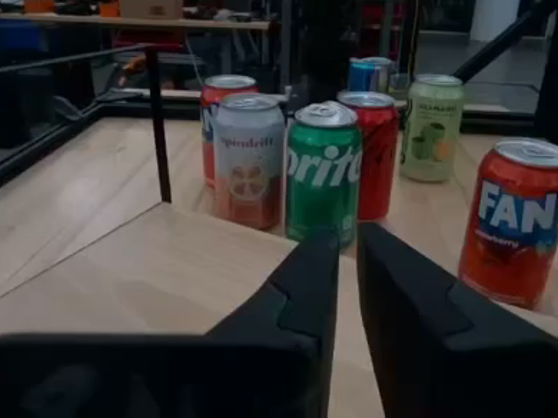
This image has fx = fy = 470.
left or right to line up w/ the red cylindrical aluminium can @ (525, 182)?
right
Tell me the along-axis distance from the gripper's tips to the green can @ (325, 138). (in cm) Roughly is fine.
26
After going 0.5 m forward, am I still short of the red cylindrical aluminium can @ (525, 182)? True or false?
False.
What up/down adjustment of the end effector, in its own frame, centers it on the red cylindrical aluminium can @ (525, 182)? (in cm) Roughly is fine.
7 down
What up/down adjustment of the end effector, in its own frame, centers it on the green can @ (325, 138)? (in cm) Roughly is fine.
5 down
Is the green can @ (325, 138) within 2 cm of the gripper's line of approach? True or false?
False.
